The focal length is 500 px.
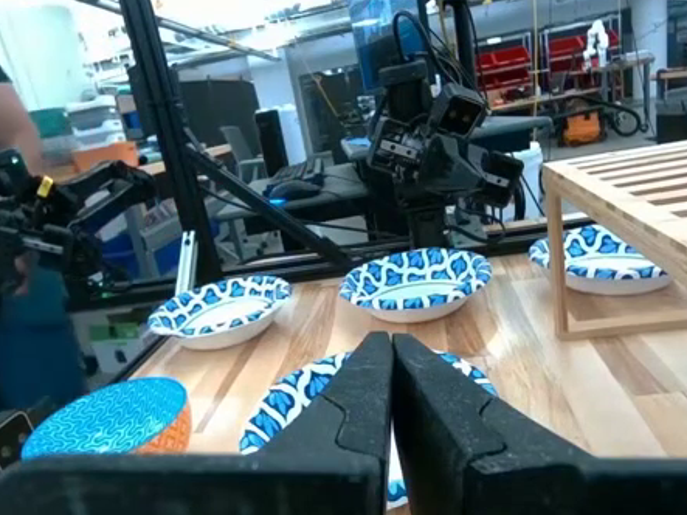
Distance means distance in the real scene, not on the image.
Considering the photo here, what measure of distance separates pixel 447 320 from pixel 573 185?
0.243 meters

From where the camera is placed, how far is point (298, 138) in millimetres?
2055

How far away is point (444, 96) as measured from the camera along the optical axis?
57.3 cm

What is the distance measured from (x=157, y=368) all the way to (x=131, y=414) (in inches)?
7.11

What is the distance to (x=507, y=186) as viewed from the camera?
1.999 ft

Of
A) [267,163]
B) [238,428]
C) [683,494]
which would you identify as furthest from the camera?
[267,163]

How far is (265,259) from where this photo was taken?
88.5cm

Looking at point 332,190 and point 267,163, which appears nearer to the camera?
point 332,190

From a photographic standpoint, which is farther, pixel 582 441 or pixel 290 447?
pixel 582 441

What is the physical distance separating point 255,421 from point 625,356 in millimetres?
317

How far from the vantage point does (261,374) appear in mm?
528

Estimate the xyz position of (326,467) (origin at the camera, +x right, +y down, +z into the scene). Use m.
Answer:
(-0.001, 0.015, 0.035)

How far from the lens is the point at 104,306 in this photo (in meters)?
0.875

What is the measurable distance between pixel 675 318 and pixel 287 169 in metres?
1.287

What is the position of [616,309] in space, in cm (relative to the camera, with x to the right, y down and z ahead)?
(27.6, 5.3, 50.3)

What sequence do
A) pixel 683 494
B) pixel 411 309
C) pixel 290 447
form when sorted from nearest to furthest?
pixel 683 494
pixel 290 447
pixel 411 309

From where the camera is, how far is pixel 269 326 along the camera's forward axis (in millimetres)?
637

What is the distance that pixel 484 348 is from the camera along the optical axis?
1.595ft

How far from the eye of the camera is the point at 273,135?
6.586 ft

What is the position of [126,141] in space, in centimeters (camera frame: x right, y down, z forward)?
(-105.8, -56.2, 246.3)

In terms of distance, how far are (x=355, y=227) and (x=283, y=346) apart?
0.642 meters

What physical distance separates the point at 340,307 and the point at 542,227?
355mm

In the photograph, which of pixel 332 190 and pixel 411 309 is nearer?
pixel 411 309
